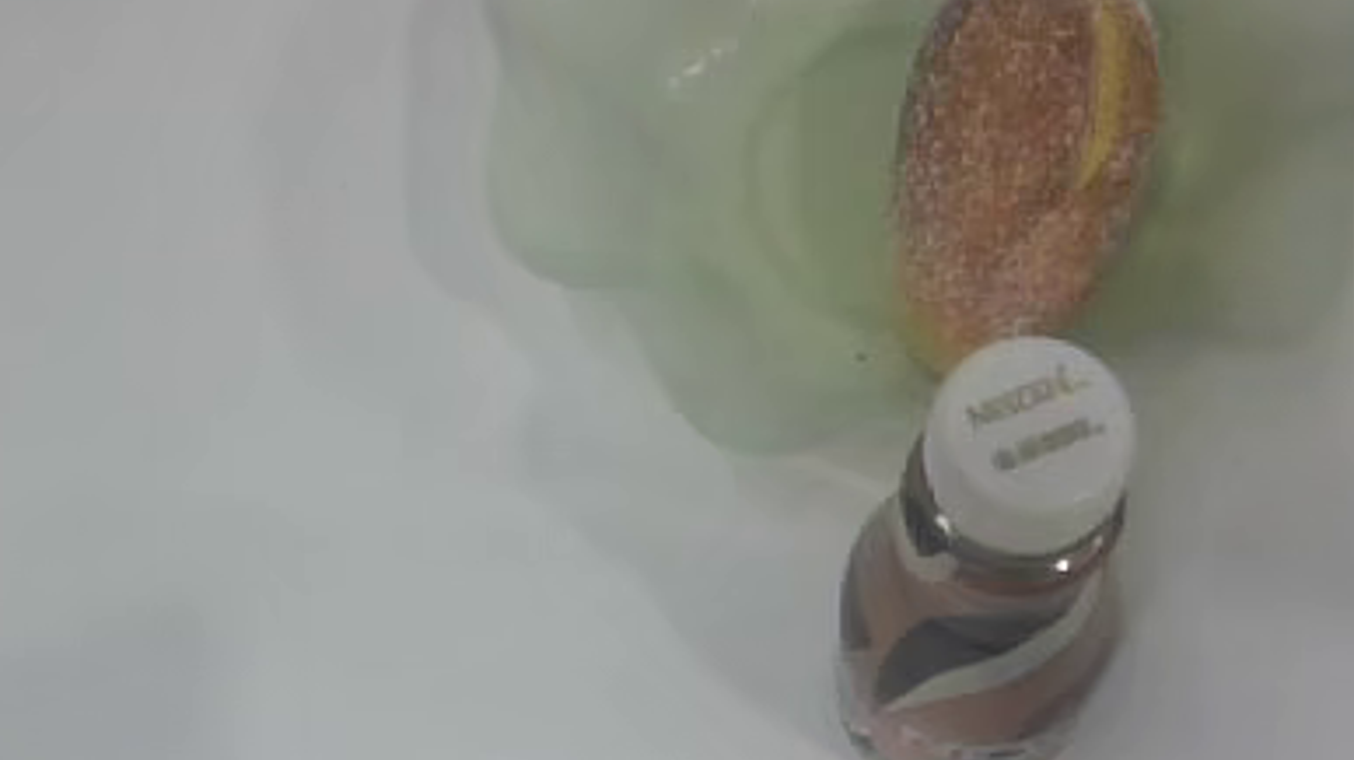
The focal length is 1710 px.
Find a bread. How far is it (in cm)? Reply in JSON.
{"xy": [1030, 106], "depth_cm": 39.7}
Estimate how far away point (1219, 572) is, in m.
0.43
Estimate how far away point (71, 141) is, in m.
0.47
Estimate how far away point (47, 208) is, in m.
0.46
